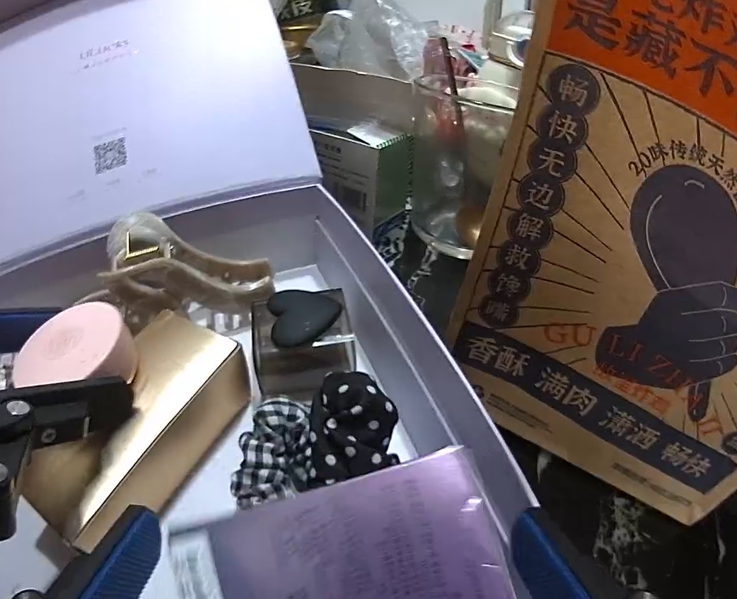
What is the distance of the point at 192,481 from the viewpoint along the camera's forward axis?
0.508 feet

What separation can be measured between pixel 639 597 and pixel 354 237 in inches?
6.98

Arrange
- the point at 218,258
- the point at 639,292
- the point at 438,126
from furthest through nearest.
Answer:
the point at 438,126, the point at 218,258, the point at 639,292

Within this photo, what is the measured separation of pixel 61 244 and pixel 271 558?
0.631 feet

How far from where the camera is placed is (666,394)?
0.131 meters

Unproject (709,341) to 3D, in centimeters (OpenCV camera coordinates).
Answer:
(11.5, 0.7, 11.4)

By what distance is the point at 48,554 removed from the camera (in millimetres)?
120

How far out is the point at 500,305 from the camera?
15.5 cm

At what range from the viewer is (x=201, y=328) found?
168 millimetres

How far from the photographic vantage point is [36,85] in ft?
0.633

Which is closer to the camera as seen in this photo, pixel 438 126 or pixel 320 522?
pixel 320 522

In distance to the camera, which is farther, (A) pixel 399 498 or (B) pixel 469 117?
(B) pixel 469 117

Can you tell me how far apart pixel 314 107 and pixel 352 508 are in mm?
259

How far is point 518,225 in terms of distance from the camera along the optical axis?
13.6cm

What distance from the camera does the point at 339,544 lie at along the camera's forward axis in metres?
0.094

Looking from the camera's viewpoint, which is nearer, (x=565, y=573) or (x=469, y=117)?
(x=565, y=573)

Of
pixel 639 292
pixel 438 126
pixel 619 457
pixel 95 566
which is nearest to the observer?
pixel 95 566

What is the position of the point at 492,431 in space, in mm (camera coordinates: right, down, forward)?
(38, 38, 123)

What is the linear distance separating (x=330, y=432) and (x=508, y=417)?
0.092m

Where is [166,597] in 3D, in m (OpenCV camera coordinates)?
(-0.073, 0.106, 0.118)

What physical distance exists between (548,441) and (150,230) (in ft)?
0.693

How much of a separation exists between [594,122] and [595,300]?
0.059 metres

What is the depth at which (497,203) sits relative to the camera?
0.135 m
